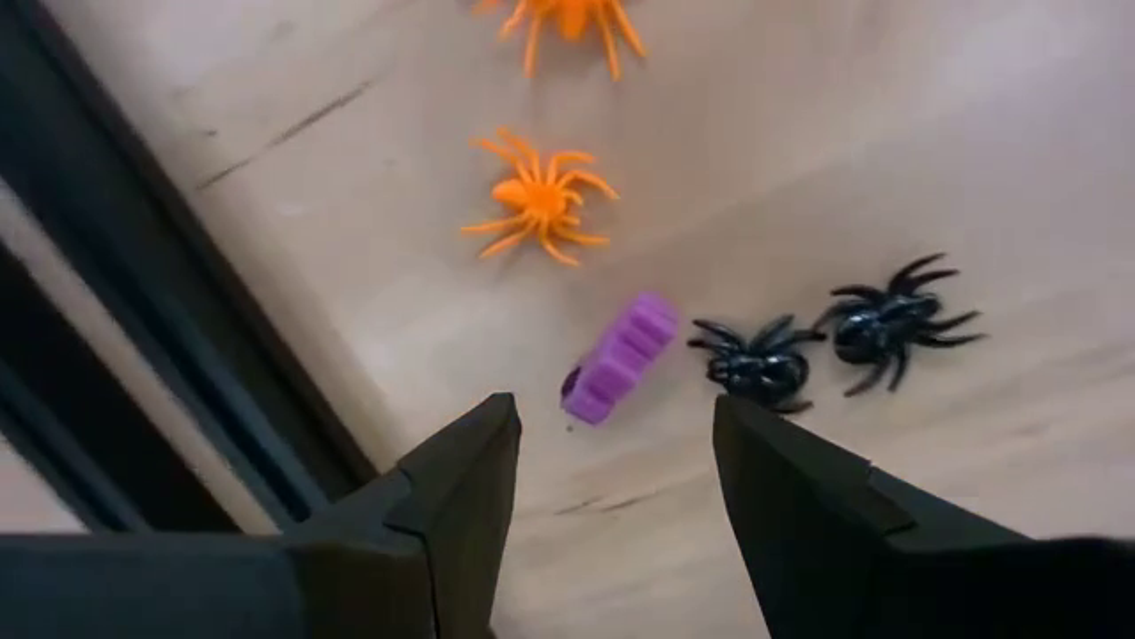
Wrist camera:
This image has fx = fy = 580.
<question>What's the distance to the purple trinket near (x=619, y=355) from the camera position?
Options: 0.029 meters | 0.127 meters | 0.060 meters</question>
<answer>0.127 meters</answer>
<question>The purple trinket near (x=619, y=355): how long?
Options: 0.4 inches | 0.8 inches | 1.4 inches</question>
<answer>1.4 inches</answer>
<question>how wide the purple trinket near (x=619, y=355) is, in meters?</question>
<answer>0.013 meters</answer>
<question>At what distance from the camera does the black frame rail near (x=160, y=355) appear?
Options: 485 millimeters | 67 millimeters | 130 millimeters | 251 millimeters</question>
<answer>130 millimeters</answer>
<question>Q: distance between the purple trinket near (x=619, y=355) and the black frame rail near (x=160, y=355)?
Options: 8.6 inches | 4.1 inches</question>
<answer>4.1 inches</answer>
